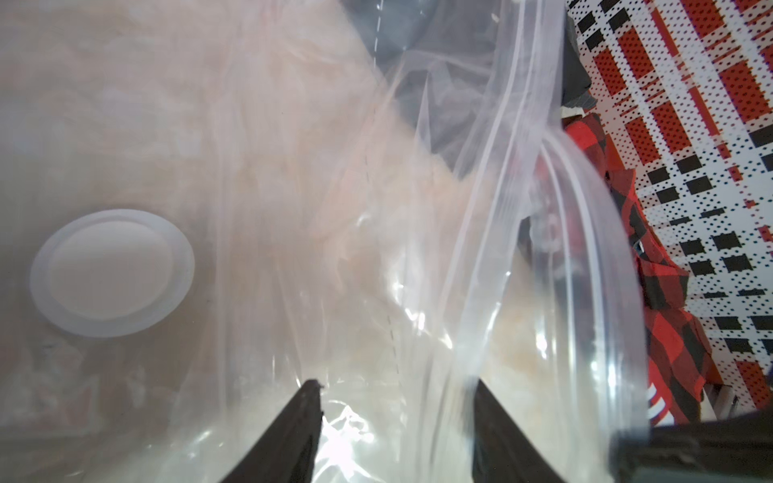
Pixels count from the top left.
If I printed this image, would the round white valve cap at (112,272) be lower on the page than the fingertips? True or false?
false
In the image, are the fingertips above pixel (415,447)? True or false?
true
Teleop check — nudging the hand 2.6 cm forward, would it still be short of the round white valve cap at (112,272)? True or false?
true
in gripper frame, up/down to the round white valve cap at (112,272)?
up 1.5 cm
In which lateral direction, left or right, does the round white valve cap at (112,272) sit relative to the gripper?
left
